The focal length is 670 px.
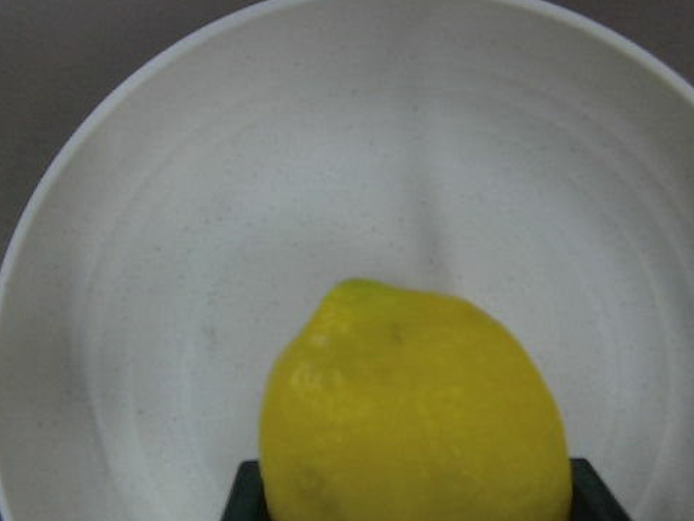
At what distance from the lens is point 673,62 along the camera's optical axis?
0.563ft

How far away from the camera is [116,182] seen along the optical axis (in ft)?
0.549

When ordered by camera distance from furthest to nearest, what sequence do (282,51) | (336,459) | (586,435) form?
(586,435), (282,51), (336,459)

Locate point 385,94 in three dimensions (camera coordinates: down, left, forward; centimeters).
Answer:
(-4.2, -1.0, 16.9)

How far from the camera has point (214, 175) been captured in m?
0.174

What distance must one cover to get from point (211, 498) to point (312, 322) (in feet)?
0.252

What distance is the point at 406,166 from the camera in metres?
0.174

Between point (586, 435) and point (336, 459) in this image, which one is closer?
point (336, 459)

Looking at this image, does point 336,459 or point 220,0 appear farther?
point 220,0

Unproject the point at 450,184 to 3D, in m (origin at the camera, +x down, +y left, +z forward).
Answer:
(-0.020, -0.027, 0.174)

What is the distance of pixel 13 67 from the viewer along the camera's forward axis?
0.183 metres

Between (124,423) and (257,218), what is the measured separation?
0.217ft

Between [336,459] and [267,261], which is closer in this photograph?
[336,459]

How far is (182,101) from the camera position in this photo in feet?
0.531

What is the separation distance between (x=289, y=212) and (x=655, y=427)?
113mm

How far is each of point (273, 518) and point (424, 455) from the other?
0.035m

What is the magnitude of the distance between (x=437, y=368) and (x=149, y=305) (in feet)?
0.294

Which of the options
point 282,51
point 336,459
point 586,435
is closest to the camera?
point 336,459

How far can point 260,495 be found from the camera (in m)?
0.139

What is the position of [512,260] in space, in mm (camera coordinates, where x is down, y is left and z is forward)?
(0, -44, 176)

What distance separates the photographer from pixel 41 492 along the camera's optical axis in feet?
0.558

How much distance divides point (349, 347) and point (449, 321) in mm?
21

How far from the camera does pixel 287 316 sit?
0.181 m
